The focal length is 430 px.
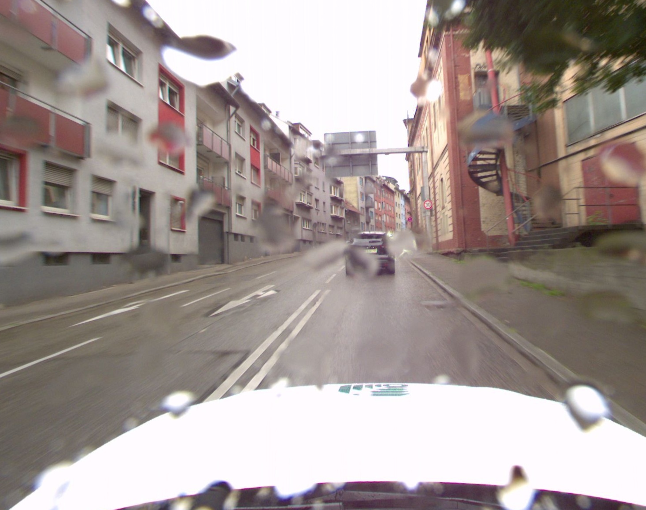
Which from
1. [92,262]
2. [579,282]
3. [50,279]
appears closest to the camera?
[579,282]

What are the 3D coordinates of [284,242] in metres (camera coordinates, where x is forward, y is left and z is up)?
(41.49, 3.43, 1.26)

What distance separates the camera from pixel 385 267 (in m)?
14.7

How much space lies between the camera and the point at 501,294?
369 inches

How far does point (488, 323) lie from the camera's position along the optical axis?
6.75 meters

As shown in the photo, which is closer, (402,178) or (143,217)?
(143,217)

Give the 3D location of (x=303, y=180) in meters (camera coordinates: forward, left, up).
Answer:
(46.40, 1.95, 8.05)

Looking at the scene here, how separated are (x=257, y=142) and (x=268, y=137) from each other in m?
2.65

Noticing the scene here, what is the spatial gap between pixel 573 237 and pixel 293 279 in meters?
9.29

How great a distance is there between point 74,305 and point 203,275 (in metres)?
7.69

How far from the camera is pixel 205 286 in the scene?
1540cm

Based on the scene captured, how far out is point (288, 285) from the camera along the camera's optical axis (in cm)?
1365

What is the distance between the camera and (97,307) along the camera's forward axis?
39.1 feet

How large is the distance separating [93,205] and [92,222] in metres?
0.66

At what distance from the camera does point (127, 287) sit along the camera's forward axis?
15534mm

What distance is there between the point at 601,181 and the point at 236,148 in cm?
2178

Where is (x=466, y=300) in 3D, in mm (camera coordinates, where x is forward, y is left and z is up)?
(8995, -3116, -962)

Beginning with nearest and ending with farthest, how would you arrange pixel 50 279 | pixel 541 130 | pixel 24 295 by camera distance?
pixel 24 295
pixel 50 279
pixel 541 130

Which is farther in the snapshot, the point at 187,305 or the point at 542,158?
the point at 542,158

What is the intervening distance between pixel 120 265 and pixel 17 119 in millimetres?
5539

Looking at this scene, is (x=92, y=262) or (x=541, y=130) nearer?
(x=92, y=262)

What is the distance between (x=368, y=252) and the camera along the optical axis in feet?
48.7

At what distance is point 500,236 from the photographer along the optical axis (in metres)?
18.8
